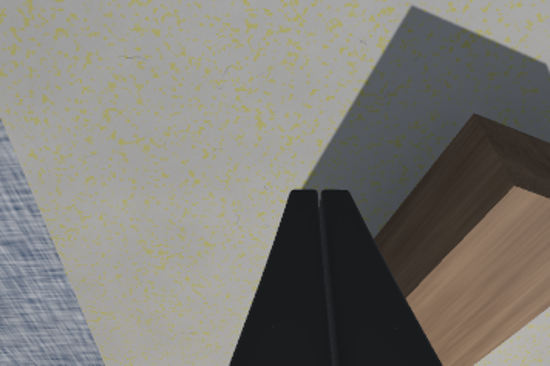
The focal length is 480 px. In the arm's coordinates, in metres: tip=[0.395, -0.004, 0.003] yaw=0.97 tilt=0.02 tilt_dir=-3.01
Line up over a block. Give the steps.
Block: pixel (498, 238)
Spot straight below the gripper: (307, 51)
Error right in the image: about 0.066 m
Error up in the image: about -0.049 m
Image right, in the arm's axes = (cos(yaw), sin(yaw)) = (cos(0.97), sin(0.97)) = (0.565, 0.825)
Image up, in the arm's axes = (-sin(yaw), cos(yaw)) = (-0.825, 0.565)
Move = error right * image right + error up * image up = 0.066 * (0.565, 0.825) + (-0.049) * (-0.825, 0.565) = (0.078, 0.027) m
New position = tip + move = (0.395, -0.004) + (0.078, 0.027) = (0.473, 0.023) m
Length of the move = sqrt(0.078^2 + 0.027^2) = 0.083 m
Lined up before the move (within 0.02 m)? 0.083 >= 0.02, so no
